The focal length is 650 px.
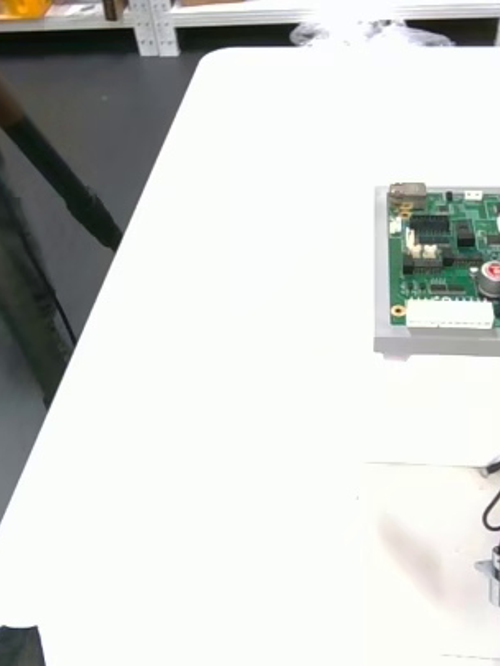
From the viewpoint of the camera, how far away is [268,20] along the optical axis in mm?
2534

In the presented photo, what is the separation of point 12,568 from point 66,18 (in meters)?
2.618

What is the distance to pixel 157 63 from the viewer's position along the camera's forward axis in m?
2.656

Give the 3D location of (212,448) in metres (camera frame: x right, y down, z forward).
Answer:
(-0.029, 0.093, 0.522)

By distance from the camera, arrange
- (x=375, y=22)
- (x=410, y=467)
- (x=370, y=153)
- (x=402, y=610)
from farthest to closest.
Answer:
(x=375, y=22), (x=370, y=153), (x=410, y=467), (x=402, y=610)

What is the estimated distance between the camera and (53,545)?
47.8 cm

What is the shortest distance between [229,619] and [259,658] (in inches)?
1.29

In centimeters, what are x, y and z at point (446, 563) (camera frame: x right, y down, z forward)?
(13.6, 16.0, 43.3)

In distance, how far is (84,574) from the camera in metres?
0.459

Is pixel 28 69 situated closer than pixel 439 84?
No

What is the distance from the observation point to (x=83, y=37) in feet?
9.471

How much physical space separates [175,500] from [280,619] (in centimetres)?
12.2

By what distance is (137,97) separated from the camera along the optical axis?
2450 millimetres

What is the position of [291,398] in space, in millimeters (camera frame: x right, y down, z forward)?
(36, 56, 548)

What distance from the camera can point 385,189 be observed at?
1.610 feet

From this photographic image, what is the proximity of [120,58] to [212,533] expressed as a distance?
2.614 m

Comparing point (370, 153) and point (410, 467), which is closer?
point (410, 467)

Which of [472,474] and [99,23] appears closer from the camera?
[472,474]

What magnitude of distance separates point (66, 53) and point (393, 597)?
284.1 cm

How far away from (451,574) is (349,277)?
31.5 cm

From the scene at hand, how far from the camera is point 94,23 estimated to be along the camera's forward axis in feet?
8.551

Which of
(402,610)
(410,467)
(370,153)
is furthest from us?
(370,153)

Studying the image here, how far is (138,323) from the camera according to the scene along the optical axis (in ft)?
2.074
